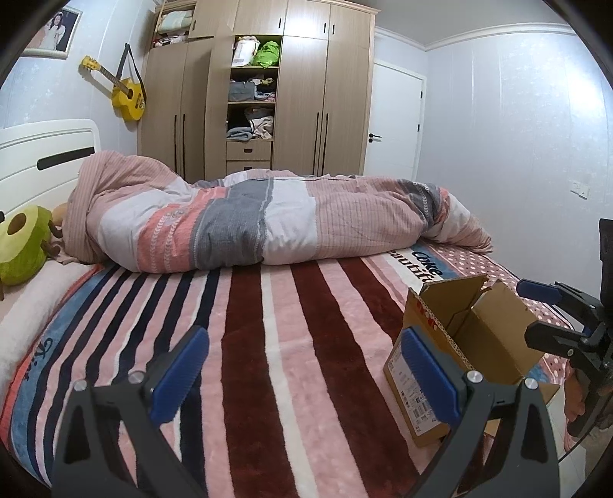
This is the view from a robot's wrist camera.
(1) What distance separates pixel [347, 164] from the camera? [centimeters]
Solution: Roughly 207 centimetres.
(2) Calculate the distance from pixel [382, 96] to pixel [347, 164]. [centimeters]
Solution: Roughly 114 centimetres.
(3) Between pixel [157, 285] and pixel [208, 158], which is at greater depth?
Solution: Pixel [208, 158].
